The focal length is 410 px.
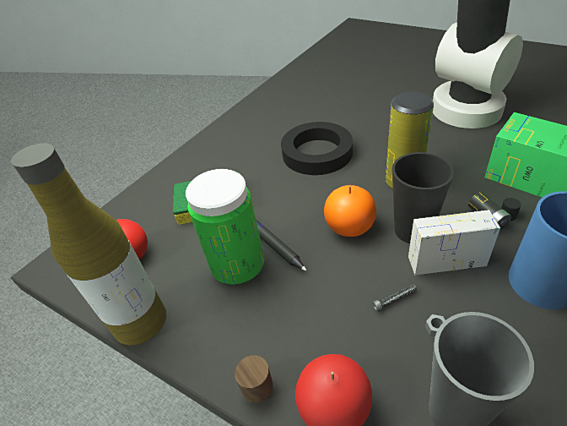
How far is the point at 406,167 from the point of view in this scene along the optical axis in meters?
0.499

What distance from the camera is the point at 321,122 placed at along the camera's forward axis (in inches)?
27.68

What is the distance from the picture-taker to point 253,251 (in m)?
0.480

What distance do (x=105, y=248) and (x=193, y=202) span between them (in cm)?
9.2

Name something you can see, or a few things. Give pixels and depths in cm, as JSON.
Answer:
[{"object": "cylinder", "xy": [254, 379], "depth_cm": 38.3}, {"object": "cap", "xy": [511, 207], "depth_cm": 51.4}, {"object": "jar", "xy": [226, 225], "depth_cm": 43.2}]

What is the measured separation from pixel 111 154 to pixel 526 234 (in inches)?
92.20

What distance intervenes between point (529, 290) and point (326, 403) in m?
0.259

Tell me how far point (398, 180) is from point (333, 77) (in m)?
0.485

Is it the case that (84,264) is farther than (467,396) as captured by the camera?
Yes

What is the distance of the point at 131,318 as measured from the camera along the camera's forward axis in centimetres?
43.3

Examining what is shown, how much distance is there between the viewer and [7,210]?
6.951ft

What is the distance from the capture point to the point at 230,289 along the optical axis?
1.644 feet

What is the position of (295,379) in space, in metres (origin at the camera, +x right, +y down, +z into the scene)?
(0.012, 0.165, 0.411)

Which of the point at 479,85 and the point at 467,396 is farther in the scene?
the point at 479,85

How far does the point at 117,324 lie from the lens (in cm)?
43.5

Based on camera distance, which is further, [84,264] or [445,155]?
[445,155]

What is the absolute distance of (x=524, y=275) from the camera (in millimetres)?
429

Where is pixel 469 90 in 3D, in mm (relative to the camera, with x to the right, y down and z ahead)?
(307, -201, 664)
